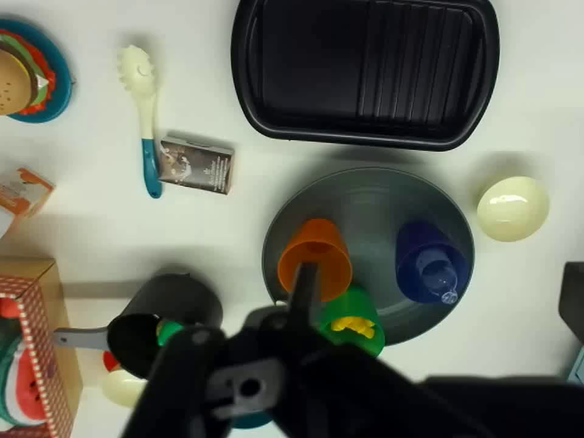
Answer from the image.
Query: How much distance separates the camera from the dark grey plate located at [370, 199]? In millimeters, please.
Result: 521 millimeters
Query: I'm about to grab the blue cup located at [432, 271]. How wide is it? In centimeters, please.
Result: 7.3 centimeters
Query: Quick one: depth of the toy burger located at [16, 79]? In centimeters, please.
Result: 39.4 centimeters
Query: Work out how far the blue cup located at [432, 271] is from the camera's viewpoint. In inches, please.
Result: 18.2 inches
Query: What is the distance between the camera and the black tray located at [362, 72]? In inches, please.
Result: 17.7 inches
